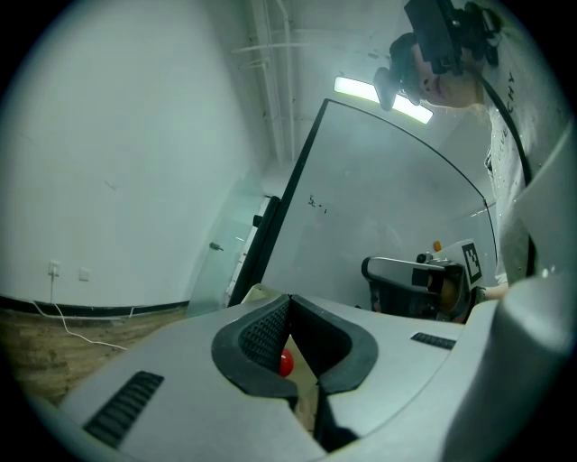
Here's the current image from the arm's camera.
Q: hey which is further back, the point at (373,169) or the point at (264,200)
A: The point at (264,200).
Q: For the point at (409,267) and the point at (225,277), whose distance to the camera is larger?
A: The point at (225,277).
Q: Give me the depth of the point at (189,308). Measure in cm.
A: 169.1 cm.
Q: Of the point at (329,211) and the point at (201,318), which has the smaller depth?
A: The point at (201,318).
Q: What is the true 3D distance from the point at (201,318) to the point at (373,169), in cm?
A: 46.2 cm.
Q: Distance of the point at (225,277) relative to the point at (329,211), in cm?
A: 270.6 cm.
